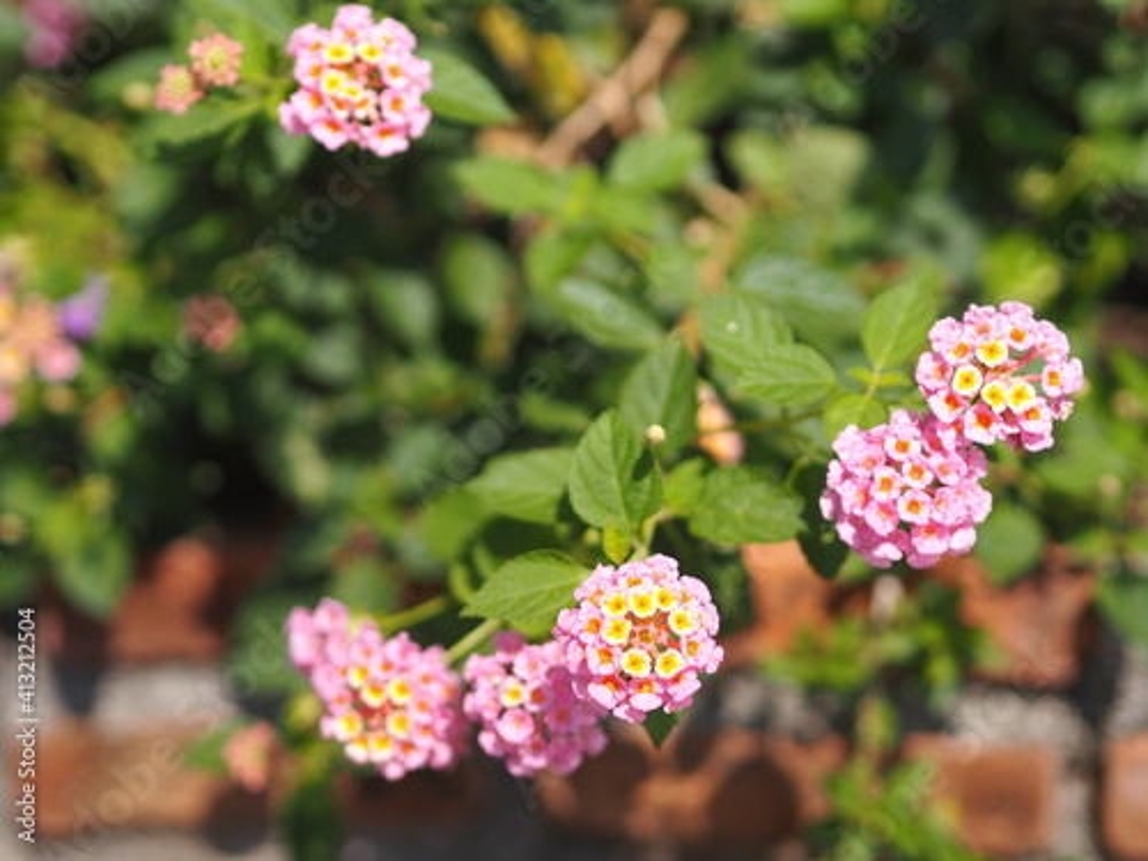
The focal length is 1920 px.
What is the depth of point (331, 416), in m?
0.529
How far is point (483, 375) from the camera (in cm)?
51.8
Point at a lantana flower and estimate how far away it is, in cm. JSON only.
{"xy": [379, 692], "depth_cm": 35.8}
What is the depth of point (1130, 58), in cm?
48.7
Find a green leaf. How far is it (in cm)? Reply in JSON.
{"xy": [529, 588], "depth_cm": 33.6}
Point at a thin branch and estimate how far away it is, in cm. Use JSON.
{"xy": [616, 88], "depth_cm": 53.7}
